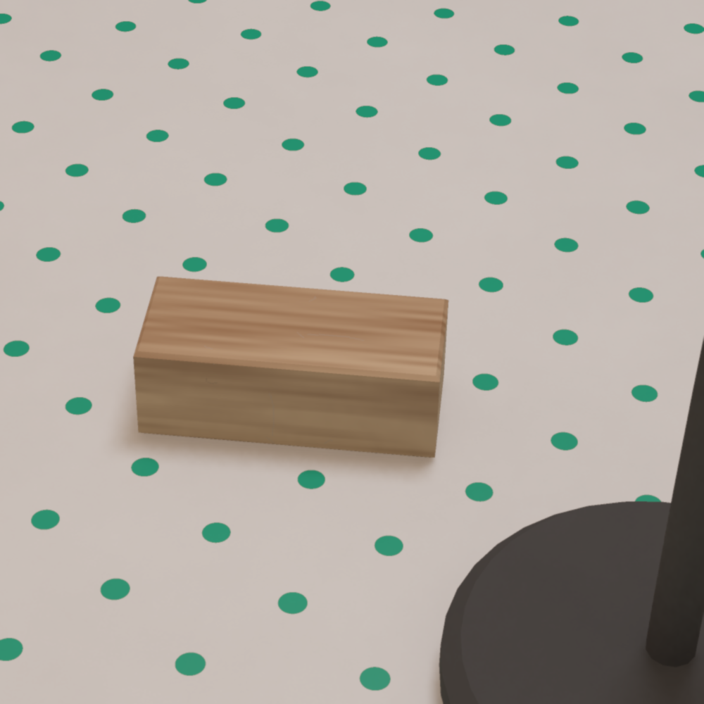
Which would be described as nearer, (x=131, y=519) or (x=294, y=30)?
(x=131, y=519)

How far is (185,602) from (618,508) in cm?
12.3

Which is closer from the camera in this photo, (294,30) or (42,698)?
(42,698)

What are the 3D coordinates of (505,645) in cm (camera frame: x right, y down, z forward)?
(4.0, 7.6, 51.5)

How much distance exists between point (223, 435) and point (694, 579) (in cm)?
16.5

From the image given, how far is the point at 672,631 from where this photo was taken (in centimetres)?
50.3

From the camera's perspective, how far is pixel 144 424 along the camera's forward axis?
0.597 meters

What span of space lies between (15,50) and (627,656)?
1.237ft

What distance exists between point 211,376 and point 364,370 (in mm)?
45

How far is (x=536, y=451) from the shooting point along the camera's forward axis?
598mm

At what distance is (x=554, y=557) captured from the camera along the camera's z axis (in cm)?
54.0

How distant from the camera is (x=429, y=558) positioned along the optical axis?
564 mm

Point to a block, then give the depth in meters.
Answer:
(291, 366), 0.578 meters

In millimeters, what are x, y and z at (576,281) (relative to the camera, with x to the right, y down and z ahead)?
(74, -23, 663)

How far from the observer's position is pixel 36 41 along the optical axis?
772mm

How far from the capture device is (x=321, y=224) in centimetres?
68.4

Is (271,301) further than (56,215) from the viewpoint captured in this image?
No

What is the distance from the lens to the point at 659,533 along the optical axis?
0.548 m
